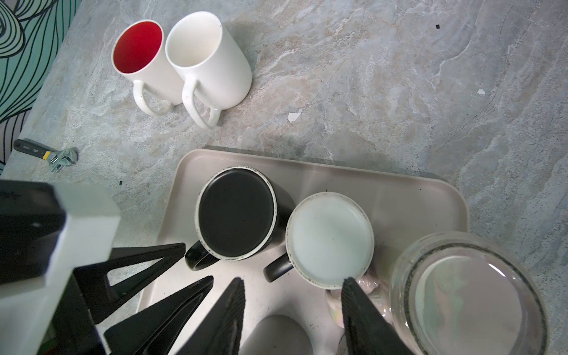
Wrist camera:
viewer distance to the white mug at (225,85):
0.276 m
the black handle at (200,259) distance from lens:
0.193 m
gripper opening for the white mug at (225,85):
0.083 m
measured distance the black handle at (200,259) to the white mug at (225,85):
0.209 m
